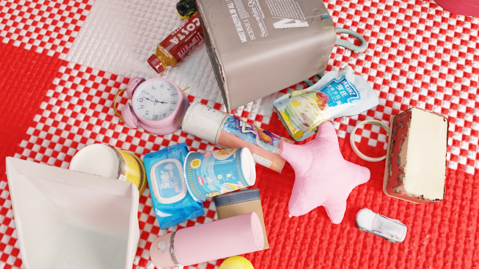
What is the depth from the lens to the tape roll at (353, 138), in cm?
68.8
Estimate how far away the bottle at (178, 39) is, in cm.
76.0
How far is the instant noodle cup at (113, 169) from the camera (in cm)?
65.0
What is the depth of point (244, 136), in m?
0.644
